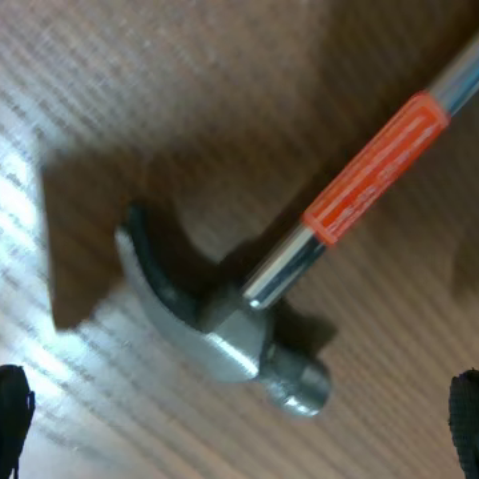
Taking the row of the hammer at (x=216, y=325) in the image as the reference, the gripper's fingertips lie below it.
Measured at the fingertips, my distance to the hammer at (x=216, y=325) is 16 millimeters.
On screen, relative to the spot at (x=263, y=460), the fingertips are higher.
